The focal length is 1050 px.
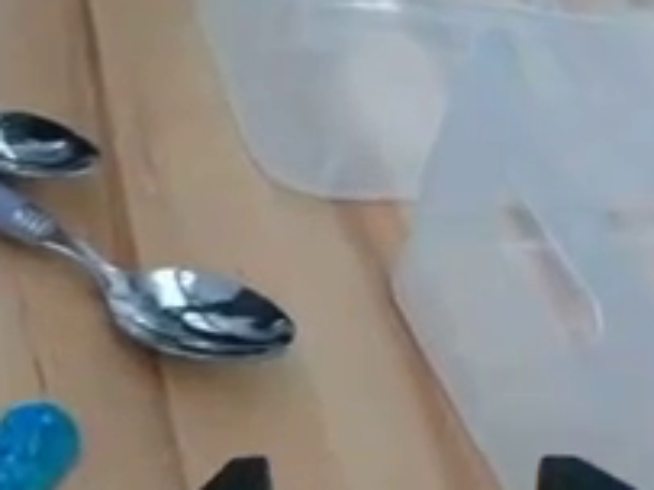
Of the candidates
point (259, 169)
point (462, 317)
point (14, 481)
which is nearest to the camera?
point (14, 481)

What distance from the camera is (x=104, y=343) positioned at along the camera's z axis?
27.2 centimetres

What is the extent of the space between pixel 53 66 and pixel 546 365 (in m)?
0.19

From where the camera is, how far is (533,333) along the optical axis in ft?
0.89

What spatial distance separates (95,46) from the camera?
362mm

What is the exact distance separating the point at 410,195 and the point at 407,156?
18 mm

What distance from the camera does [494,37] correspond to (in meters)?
0.30

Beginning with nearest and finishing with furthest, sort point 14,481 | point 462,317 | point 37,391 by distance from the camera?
point 14,481, point 37,391, point 462,317

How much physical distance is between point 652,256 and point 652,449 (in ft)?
0.51

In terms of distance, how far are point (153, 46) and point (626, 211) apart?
0.605ft

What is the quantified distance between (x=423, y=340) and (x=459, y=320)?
1.4cm

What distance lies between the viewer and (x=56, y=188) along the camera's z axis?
30.8cm

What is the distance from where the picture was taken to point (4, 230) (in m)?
0.28

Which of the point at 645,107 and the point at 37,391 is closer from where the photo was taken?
the point at 37,391

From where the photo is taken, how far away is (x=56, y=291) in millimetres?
279

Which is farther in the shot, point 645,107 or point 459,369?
point 645,107

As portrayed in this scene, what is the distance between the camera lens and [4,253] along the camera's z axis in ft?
0.93

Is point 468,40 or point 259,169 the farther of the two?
point 259,169

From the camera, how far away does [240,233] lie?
320mm

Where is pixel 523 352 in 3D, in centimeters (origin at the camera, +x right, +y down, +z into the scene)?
(5.2, 2.9, 27.4)

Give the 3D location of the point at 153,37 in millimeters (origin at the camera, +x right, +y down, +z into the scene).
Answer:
(-62, -74, 378)

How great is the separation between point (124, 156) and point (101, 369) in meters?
0.09

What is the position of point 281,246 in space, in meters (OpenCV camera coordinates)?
(-0.014, 0.001, 0.321)
